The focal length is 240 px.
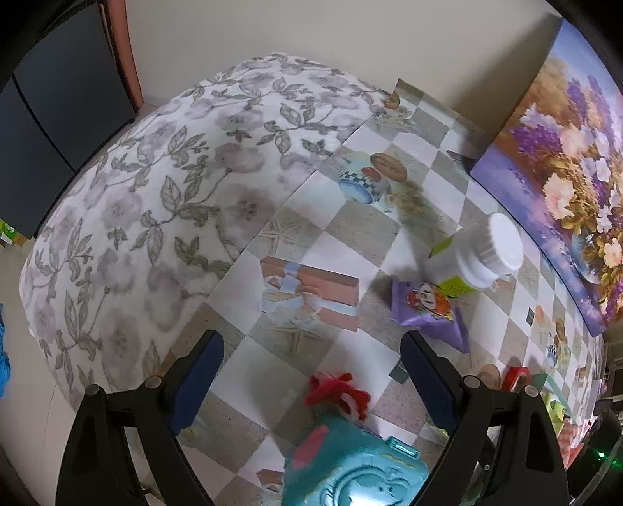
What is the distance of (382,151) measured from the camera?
0.285 meters

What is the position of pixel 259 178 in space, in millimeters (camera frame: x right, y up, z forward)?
(-56, 98, 247)

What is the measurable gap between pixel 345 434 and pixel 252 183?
0.245 m

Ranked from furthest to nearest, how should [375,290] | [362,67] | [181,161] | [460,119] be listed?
1. [362,67]
2. [460,119]
3. [181,161]
4. [375,290]

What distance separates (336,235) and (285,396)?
0.521 feet

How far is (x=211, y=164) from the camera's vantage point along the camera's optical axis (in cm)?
24.7

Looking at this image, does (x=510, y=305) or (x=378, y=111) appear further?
(x=378, y=111)

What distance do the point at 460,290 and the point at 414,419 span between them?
0.440ft

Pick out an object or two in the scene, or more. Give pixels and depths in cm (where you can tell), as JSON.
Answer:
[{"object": "red fluffy hair tie", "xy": [338, 391]}, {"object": "teal case", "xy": [356, 467], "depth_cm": 9.6}, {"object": "floral cloth", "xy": [156, 202], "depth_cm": 22.4}]

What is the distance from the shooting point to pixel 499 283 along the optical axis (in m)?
0.245

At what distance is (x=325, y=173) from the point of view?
260mm

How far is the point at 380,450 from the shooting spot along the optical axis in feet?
0.339

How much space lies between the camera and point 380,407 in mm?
188

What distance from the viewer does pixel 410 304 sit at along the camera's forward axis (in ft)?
0.617

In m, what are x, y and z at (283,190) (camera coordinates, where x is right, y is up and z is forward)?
(-0.029, 0.083, 0.245)

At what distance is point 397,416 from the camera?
0.610 ft

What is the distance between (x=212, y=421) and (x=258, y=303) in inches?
4.67

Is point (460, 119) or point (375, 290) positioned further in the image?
point (460, 119)
